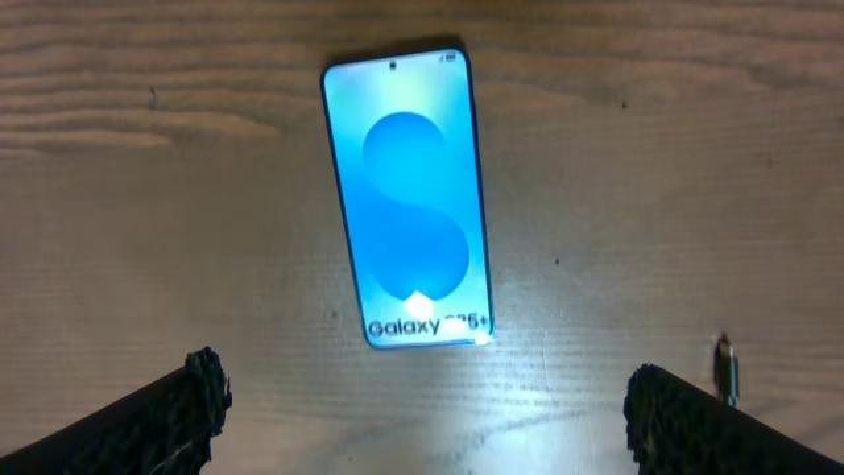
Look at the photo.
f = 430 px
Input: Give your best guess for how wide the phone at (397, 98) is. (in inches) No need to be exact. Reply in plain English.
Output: The span of the phone at (397, 98) from edge to edge is 3 inches.
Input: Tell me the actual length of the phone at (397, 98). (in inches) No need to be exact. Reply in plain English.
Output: The maximum extent of the phone at (397, 98) is roughly 6 inches.
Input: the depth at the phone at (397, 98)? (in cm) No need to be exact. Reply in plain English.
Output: Measured from the camera, the phone at (397, 98) is 21 centimeters away.
